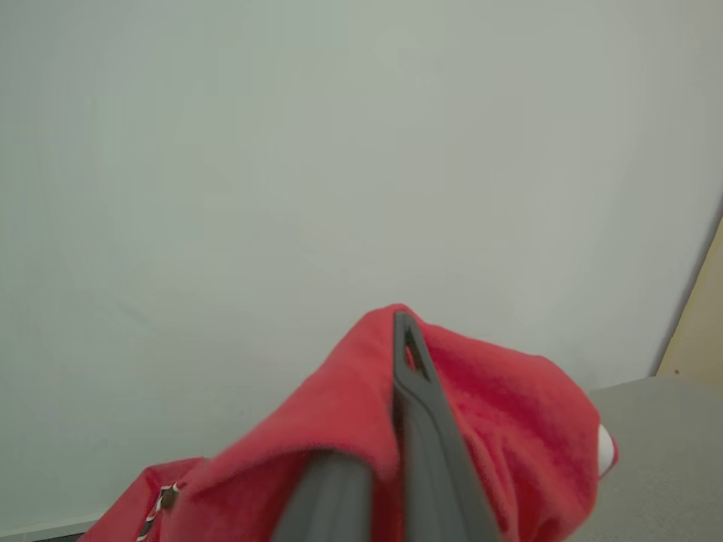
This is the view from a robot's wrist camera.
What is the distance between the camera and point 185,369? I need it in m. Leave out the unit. 0.561
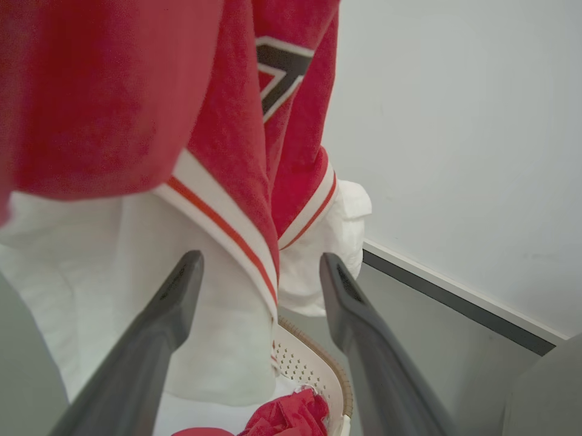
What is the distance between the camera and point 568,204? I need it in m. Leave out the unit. 0.510
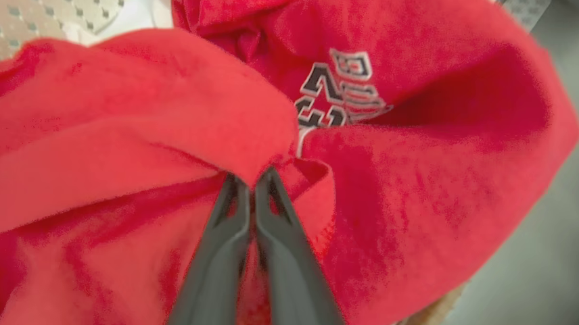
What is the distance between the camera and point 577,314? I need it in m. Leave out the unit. 0.383
